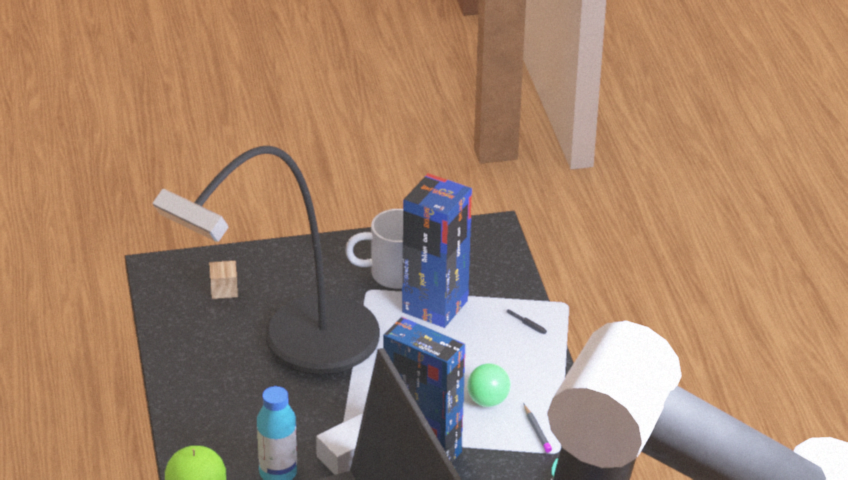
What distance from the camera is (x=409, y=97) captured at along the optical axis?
4899 mm

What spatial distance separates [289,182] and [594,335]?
2340 mm

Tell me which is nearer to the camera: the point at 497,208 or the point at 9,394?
the point at 9,394

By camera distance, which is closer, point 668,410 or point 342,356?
point 668,410

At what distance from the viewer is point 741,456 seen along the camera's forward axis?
237.7 centimetres

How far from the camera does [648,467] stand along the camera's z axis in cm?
398.3

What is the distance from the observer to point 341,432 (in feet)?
9.027

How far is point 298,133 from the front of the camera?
478.4cm

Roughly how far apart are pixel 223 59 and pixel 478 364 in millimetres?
2238

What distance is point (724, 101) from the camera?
490.3 cm

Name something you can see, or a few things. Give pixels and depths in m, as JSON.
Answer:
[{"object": "pencil", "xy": [538, 430], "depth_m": 2.799}, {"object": "bottle", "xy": [276, 436], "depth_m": 2.682}]

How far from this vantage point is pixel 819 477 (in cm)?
244.5

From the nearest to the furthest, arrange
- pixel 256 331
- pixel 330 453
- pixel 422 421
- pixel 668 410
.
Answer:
pixel 668 410
pixel 422 421
pixel 330 453
pixel 256 331

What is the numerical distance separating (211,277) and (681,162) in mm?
1935

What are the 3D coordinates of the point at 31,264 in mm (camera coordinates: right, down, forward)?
(-791, 49, 4416)

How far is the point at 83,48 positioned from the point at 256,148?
2.495m

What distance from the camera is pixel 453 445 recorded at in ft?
9.016

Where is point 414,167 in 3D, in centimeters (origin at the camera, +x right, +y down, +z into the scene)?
(-2.0, -15.5, 469.2)
